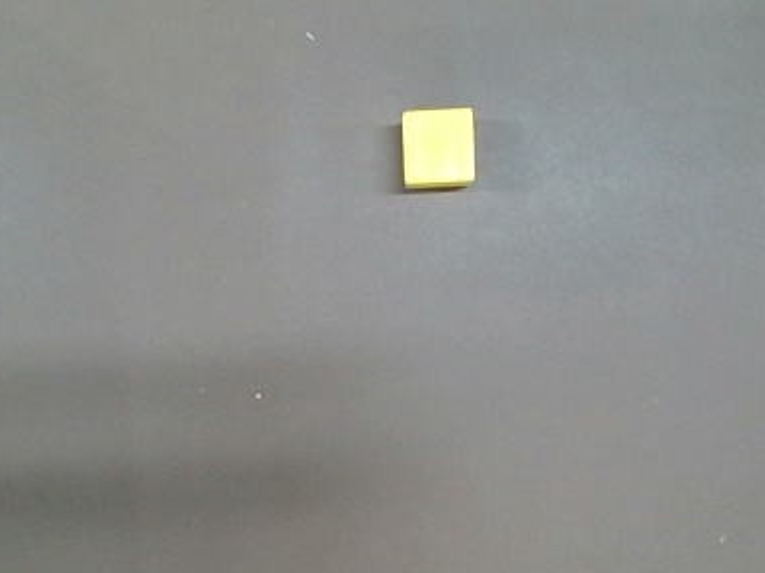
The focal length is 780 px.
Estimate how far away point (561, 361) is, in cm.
61.1
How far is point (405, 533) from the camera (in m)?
0.634
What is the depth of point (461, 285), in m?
0.603
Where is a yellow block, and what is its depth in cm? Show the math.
Location: (437, 133)
Endpoints: (438, 111), (438, 187)
Apparent size = 187 - 111 = 76 px
Real size ≈ 5.2 cm
Depth = focal length * real size / apparent size = 780 * 5.2 / 76 = 53.4 cm
